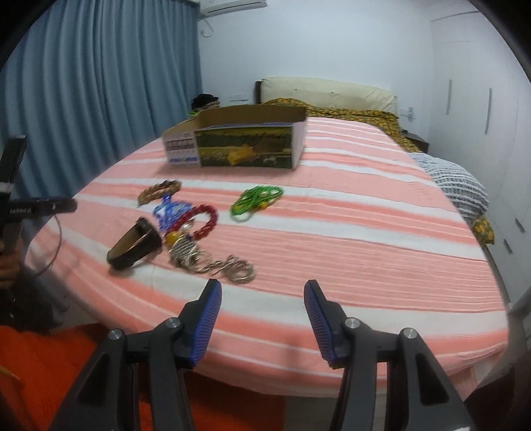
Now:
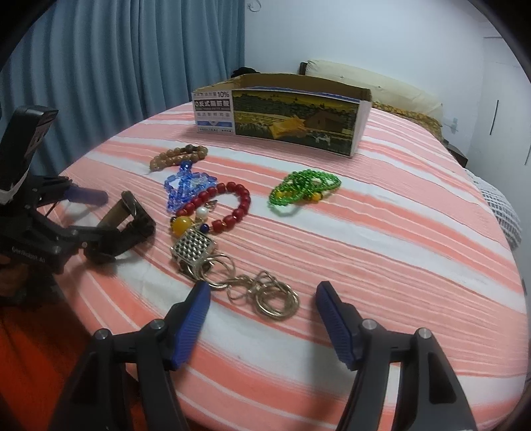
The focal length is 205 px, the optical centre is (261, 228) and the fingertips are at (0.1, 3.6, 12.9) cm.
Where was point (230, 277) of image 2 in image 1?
[210, 263]
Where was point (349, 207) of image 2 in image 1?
[289, 207]
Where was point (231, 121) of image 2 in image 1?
[196, 156]
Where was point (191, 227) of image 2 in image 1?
[179, 238]
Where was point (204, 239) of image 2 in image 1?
[189, 243]
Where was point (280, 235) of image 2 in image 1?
[240, 233]
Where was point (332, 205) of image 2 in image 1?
[276, 208]
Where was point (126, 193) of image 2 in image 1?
[141, 219]
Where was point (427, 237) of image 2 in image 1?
[359, 217]
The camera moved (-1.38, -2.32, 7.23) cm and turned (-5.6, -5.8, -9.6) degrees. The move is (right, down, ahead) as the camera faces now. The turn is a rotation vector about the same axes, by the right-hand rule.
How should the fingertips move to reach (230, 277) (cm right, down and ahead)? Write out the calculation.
Match in image 1: (210, 263)
Lens distortion: small
Without the rotation = (210, 263) rotated by (5.6, 5.8, 9.6) degrees = (229, 235)
Shift in y = 235 - 277 = -42 px
Pixels from centre = 235 - 228 = 7 px
Depth = (focal length * move down - pixels from centre * move ahead) / shift = (205 * (-2.32) - 7 * 7.23) / (-42) = (-475.6 - 50.61) / (-42) = -526.21 / (-42) = 12.5 cm
Right of the camera ~ -2.0 cm
Down from the camera ~ 3.1 cm
Offset = (right, down, depth) - fingertips = (-2.0, 3.1, 12.5) - (0.1, 3.6, 12.9) = (-2.1, -0.5, -0.4) cm
Would closing now pinch that exact spot? maybe
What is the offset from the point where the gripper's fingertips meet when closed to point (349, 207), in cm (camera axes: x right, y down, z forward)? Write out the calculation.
Match in image 1: (289, 207)
Lens distortion: too large to triangulate
Depth ~ 17.8 cm
Right of the camera ~ 8.2 cm
Down from the camera ~ -2.0 cm
Offset = (right, down, depth) - fingertips = (8.2, -2.0, 17.8) - (0.1, 3.6, 12.9) = (8.1, -5.6, 4.9) cm
Would closing now pinch that exact spot? no
